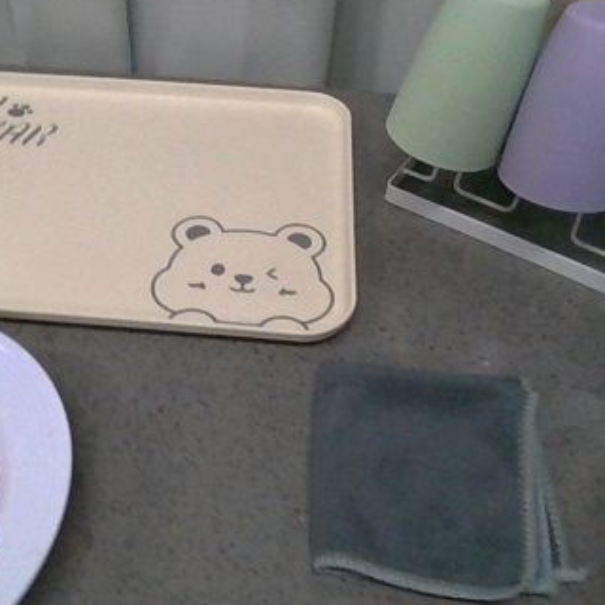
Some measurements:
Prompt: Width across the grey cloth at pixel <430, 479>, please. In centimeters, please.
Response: About 12.2 cm, judging by the image.

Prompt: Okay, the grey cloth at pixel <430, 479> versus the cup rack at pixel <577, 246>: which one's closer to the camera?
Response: The grey cloth is in front.

